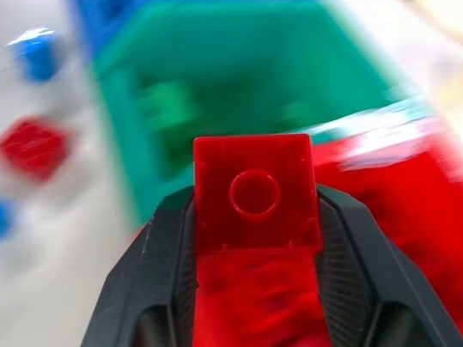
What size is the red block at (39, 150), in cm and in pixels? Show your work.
Real size ≈ 3.6 cm
Opposite edges: (9, 129), (59, 164)
Size in pixels = √((59 - 9)² + (164 - 129)²) = 61 px
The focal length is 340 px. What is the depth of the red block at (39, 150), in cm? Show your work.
Distance = focal length · real size / size in pixels = 340 · 3.6 / 61 = 20.1 cm
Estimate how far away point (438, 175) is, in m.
0.206
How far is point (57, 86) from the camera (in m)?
0.267
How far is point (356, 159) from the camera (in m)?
0.185
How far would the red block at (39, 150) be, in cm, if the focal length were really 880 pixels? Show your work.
Distance = focal length · real size / size in pixels = 880 · 3.6 / 61 = 51.9 cm
